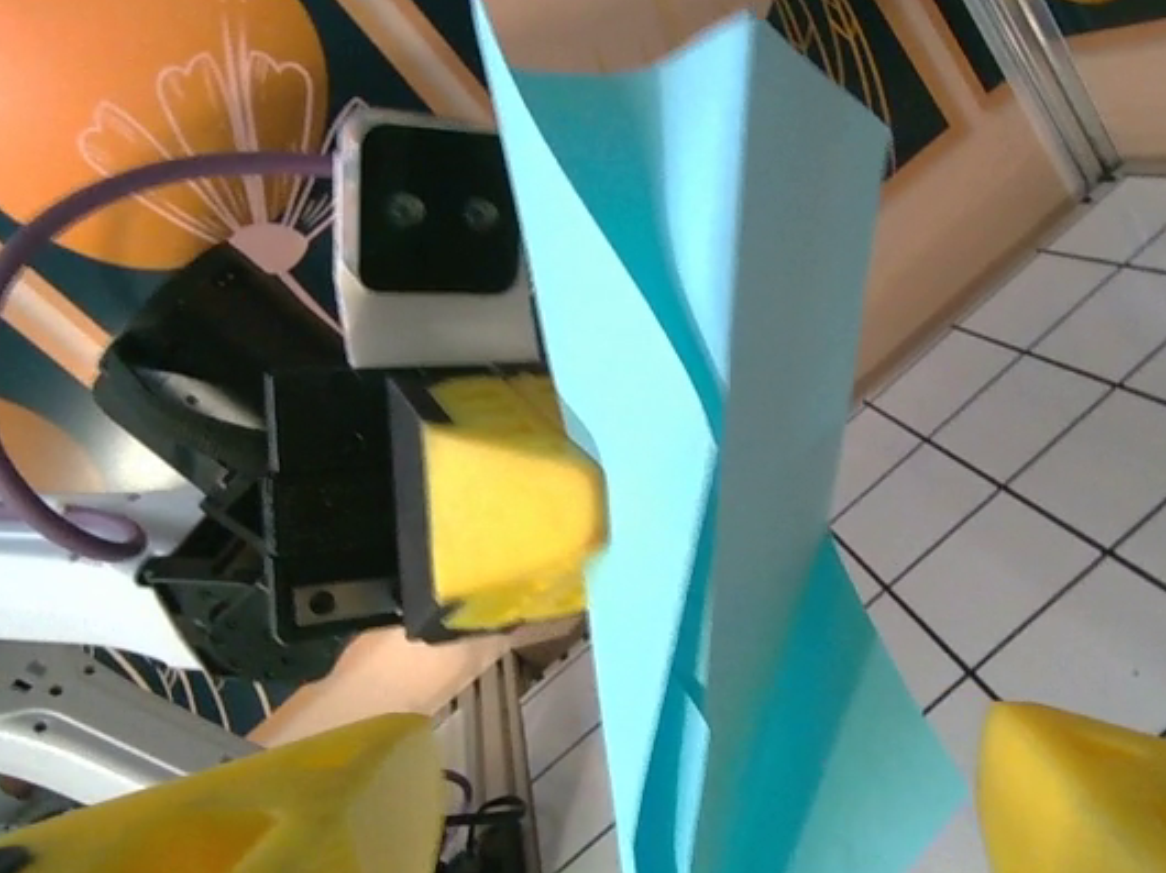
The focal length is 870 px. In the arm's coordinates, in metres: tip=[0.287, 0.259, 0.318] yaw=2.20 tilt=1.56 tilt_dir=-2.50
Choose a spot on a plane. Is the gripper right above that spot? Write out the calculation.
Plane: pixel (709, 403)
Going straight down, the gripper lands: below the picture
Offset right in the picture: about 0.014 m
Offset up in the picture: about 0.041 m
Picture right, in the arm's axes = (cos(yaw), sin(yaw)) = (cos(2.20), sin(2.20)) = (-0.589, 0.808)
Picture up, in the arm's axes = (-sin(yaw), cos(yaw)) = (-0.808, -0.589)
Move = offset right * picture right + offset up * picture up = 0.014 * (-0.589, 0.808) + 0.041 * (-0.808, -0.589) = (-0.041, -0.013) m
Goal = tip + move = (0.287, 0.259) + (-0.041, -0.013) = (0.246, 0.246) m
Length of the move = sqrt((-0.041)^2 + (-0.013)^2) = 0.043 m
Lined up (within 0.02 m)? 0.043 >= 0.02, so no
